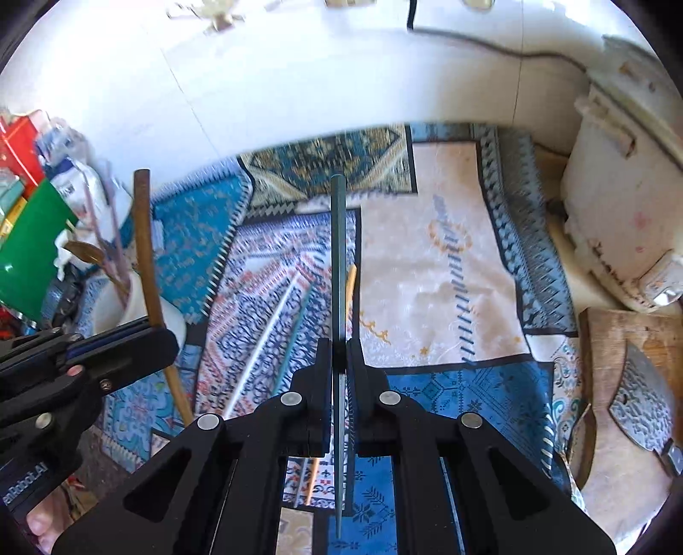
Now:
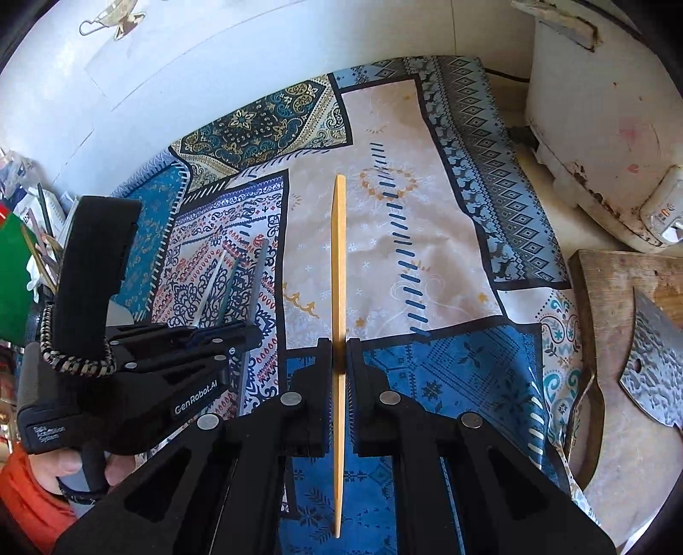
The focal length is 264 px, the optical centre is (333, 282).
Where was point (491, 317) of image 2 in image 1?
[521, 355]
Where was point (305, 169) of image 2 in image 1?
[376, 210]
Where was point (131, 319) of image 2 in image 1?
[181, 320]
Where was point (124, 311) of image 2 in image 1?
[172, 310]
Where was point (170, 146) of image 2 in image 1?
[239, 156]
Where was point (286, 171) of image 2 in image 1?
[359, 208]
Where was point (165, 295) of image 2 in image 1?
[227, 303]
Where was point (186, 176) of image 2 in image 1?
[247, 189]
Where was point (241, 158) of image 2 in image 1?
[309, 184]
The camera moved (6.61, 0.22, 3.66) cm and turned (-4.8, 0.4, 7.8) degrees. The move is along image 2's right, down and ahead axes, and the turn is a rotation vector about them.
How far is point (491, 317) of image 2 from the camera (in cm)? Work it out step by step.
Same point in image 1: (521, 355)
Lens distortion: too large to triangulate
Depth by eye ~ 15.0 cm
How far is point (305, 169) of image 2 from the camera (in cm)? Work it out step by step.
Same point in image 1: (376, 210)
Lens distortion: too large to triangulate
Depth by eye ~ 26.1 cm
